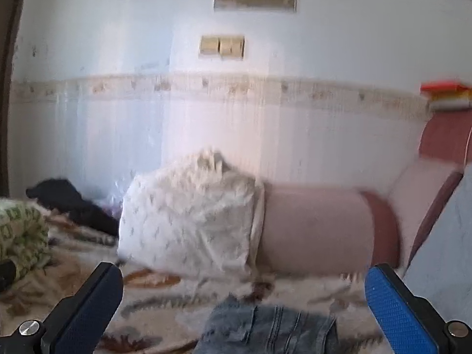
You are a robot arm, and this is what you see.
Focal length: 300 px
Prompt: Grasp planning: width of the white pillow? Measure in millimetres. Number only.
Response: 398

